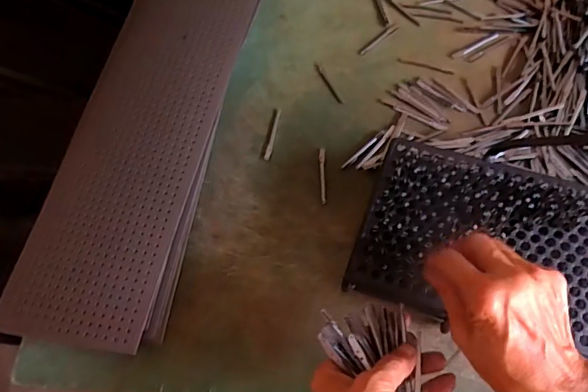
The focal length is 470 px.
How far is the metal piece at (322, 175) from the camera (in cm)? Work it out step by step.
Edge pixels: (321, 147), (323, 204)
True size ≈ 6.2 cm
Size in pixels = √((323 − 321)² + (204 − 147)²) = 57 px
Depth = focal length × true size ÷ size in pixels = 470 × 6.2 ÷ 57 = 51.1 cm
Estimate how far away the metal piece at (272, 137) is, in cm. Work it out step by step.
Edge pixels: (279, 108), (266, 160)
True size ≈ 6.1 cm
Size in pixels = √((279 − 266)² + (160 − 108)²) = 54 px
Depth = focal length × true size ÷ size in pixels = 470 × 6.1 ÷ 54 = 53.1 cm
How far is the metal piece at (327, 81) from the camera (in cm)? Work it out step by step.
Edge pixels: (314, 63), (341, 104)
True size ≈ 5.9 cm
Size in pixels = √((341 − 314)² + (104 − 63)²) = 49 px
Depth = focal length × true size ÷ size in pixels = 470 × 5.9 ÷ 49 = 56.6 cm
